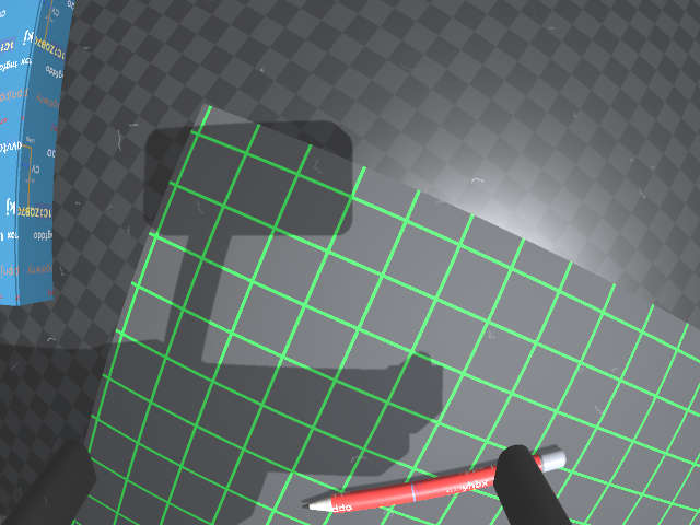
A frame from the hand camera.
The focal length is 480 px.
Checking: how far is the pen located at (426, 487) from my camera right now? Measure in m. Leave out the unit.
0.164
What is the true 3D distance from the point at (419, 335) to the pen located at (426, 487)? Measure in m. Leave out the unit.
0.058
So how far is the point at (546, 125) from the point at (383, 174)? Measure in m. Leave out the unit.
0.065
What's the distance from my viewpoint to the point at (674, 333)? Measure in m. Leave out the unit.
0.164
